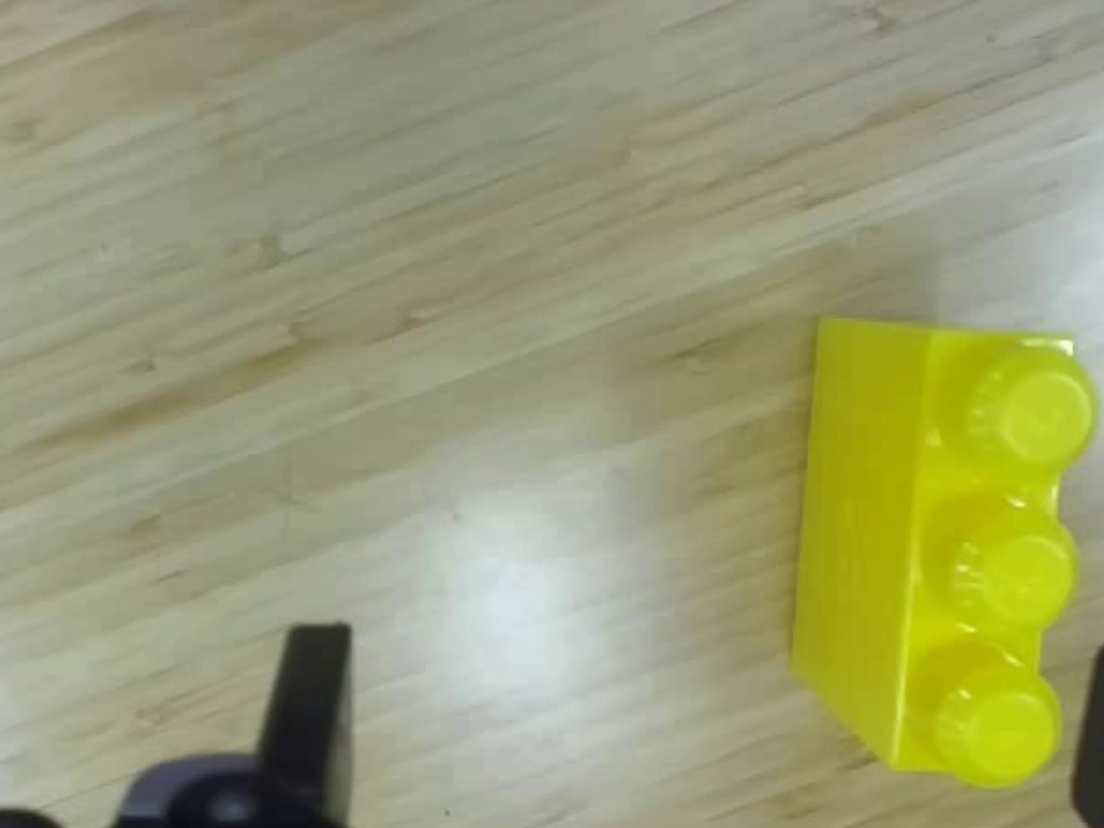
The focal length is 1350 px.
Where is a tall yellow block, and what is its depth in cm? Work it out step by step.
Position in the image: (954, 409)
Opposite edges: (924, 769), (960, 331)
Apparent span = √((960 - 924)² + (769 - 331)²) = 439 px
Actual span ≈ 9.4 cm
Depth = focal length × actual span / apparent span = 1350 × 9.4 / 439 = 28.9 cm
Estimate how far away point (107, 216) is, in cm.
34.4
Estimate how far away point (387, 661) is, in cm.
36.7
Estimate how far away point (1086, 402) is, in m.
0.26
